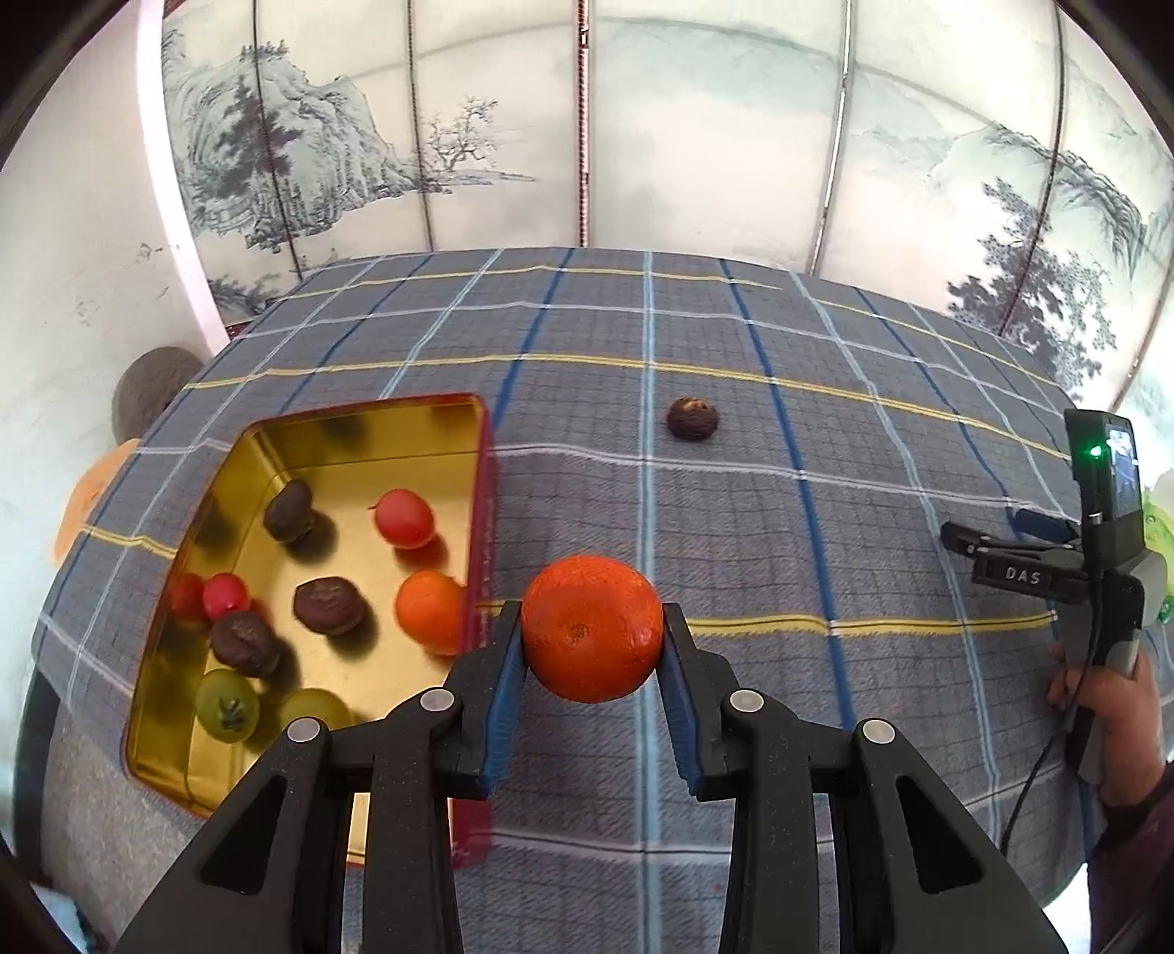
Q1. Teleop here, how wide is the dark brown fruit at (x=692, y=419) so I can set the jaws in centimetres? No need to be exact. Digits only.
A1. 3

Q2. How much is the width of the orange mandarin at (x=591, y=624) in centimetres? No need to be exact. Digits only.
A2. 3

Q3. Depth estimate for the dark brown fruit at (x=692, y=419), please. Use centimetres. No need to be exact. Digits only.
A3. 28

